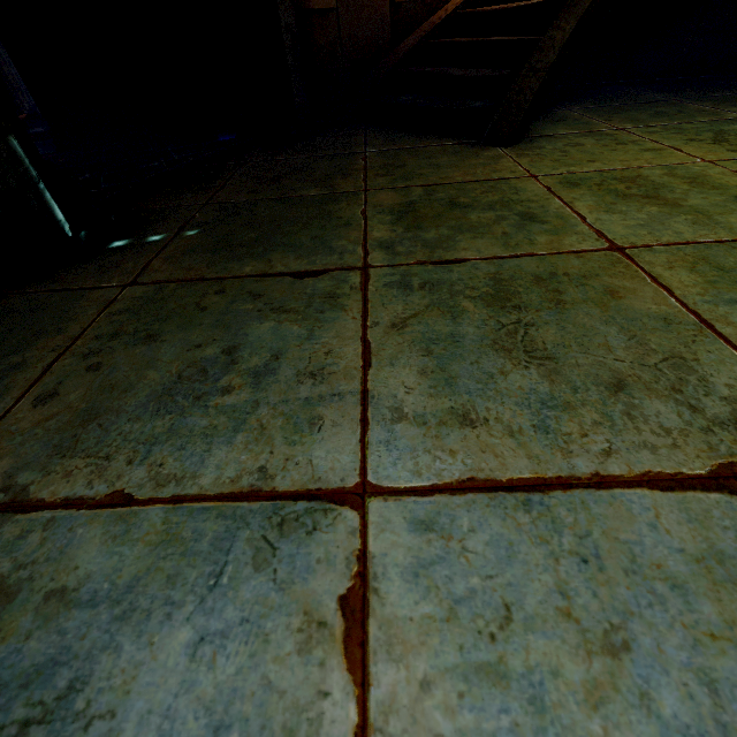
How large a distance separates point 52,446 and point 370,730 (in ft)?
3.49

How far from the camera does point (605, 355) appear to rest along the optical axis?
1135 mm

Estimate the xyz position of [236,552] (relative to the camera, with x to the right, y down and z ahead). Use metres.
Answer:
(-0.28, 0.39, 0.78)

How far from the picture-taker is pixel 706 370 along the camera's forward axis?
106 cm

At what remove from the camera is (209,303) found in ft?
5.10

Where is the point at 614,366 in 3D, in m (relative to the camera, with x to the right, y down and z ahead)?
(0.73, -0.01, 1.10)

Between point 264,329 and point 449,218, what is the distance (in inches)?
50.0

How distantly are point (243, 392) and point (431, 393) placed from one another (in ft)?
1.88

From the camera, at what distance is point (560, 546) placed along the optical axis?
0.74 meters

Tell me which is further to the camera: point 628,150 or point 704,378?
point 628,150

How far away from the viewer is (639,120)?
11.2 ft

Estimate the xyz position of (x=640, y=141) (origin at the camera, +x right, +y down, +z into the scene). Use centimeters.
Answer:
(214, -179, 289)

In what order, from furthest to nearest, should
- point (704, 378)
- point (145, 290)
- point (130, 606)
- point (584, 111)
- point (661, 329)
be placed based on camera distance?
point (584, 111) → point (145, 290) → point (661, 329) → point (704, 378) → point (130, 606)

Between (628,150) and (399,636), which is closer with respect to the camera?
(399,636)

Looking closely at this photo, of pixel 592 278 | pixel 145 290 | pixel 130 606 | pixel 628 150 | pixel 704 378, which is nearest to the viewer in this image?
pixel 130 606

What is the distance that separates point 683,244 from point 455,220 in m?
1.02

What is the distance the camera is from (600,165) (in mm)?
2523

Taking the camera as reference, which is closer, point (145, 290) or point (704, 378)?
point (704, 378)

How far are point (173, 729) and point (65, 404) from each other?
3.22ft

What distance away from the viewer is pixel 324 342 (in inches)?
50.9

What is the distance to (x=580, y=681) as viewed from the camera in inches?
23.1

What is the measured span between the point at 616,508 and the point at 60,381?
1656 mm

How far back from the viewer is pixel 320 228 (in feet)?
6.80
